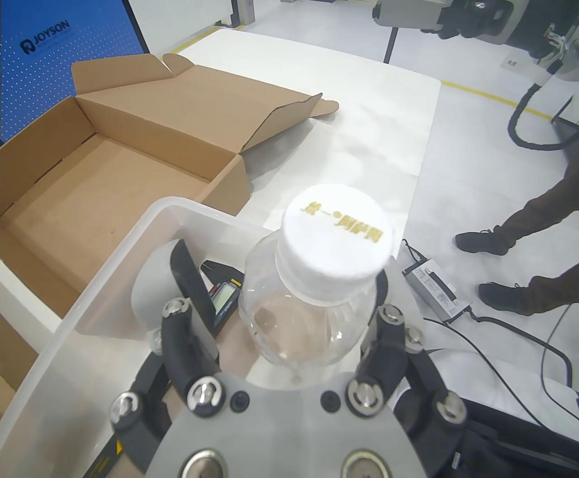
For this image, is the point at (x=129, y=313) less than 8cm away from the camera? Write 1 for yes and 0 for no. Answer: 0
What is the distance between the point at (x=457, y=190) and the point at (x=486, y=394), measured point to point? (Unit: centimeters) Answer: 112.8
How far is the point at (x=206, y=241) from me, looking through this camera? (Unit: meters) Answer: 0.201
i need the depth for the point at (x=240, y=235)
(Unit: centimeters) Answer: 16.9
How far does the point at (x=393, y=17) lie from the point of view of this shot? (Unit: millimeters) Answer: 149
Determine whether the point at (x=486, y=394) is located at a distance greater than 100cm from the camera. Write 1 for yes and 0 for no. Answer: 0
